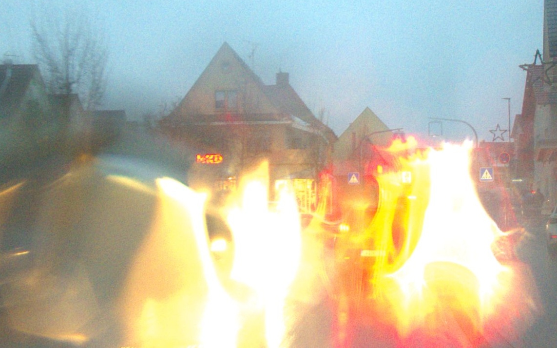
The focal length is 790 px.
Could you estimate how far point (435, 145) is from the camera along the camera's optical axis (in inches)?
1791

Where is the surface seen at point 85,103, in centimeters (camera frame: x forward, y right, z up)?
(1696, -411, 143)

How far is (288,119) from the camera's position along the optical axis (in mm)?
60204

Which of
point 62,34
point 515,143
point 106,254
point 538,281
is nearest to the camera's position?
point 538,281

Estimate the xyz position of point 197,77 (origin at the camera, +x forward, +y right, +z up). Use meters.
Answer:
(61.54, -6.25, 7.11)

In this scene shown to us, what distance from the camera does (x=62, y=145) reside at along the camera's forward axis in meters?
17.1

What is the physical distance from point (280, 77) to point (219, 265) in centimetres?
5871

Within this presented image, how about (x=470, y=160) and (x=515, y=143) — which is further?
(x=470, y=160)

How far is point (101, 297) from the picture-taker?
62.0 ft

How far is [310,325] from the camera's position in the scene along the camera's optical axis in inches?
375

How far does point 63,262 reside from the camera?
14.8 metres

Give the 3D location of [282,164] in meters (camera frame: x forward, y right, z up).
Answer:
(60.46, 0.32, 0.70)

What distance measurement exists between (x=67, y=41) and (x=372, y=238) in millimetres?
7543

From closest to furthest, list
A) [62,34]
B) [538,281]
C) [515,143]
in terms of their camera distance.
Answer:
[538,281]
[62,34]
[515,143]

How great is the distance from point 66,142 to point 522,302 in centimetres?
1021

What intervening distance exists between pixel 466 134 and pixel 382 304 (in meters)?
31.4

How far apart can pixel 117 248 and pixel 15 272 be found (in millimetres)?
5895

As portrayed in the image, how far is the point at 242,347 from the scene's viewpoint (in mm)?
8282

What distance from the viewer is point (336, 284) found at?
1558 cm

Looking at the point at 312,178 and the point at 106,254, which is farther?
the point at 312,178

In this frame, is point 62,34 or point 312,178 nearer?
point 62,34

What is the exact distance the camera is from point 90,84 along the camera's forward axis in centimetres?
1744

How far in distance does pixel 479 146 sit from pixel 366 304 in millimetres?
31298
